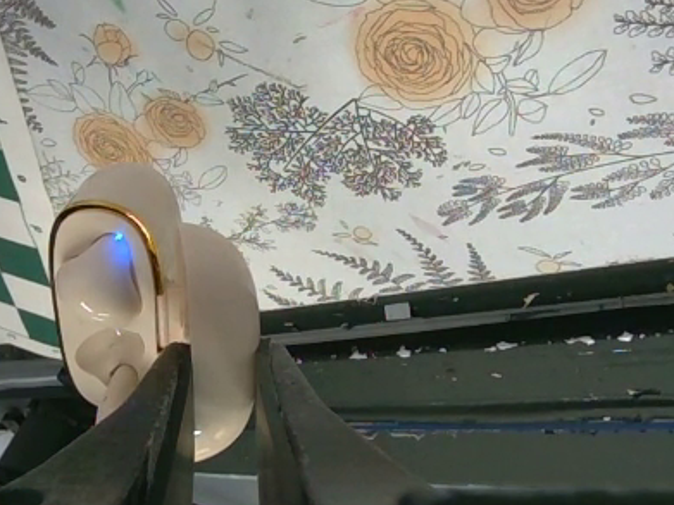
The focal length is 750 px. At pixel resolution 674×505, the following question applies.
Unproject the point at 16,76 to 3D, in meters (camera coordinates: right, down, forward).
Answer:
(-0.139, -0.076, 0.308)

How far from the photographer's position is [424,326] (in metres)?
0.364

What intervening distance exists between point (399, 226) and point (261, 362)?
0.185 metres

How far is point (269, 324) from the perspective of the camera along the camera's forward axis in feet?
1.282

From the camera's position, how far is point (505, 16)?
230 millimetres

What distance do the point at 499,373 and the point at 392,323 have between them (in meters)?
0.054

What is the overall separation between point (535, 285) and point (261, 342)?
0.629 ft

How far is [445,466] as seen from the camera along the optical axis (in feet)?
1.417

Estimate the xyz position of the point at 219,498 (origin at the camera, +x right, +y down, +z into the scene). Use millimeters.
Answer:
(-97, 203, 602)

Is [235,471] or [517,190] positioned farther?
[235,471]

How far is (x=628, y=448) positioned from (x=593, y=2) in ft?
0.746

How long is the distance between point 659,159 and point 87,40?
8.16 inches

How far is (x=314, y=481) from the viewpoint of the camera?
0.078 m

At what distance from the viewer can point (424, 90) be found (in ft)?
0.843

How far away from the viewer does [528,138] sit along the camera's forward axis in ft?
0.853

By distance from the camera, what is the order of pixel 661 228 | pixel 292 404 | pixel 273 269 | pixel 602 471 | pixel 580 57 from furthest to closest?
1. pixel 602 471
2. pixel 273 269
3. pixel 661 228
4. pixel 580 57
5. pixel 292 404

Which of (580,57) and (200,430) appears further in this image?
(580,57)

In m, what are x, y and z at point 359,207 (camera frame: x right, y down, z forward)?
(0.008, -0.018, 0.307)

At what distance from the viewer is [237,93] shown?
11.04 inches

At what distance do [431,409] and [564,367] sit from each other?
0.082 metres

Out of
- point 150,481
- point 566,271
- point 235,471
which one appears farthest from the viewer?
point 235,471

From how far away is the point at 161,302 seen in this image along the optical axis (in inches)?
5.60
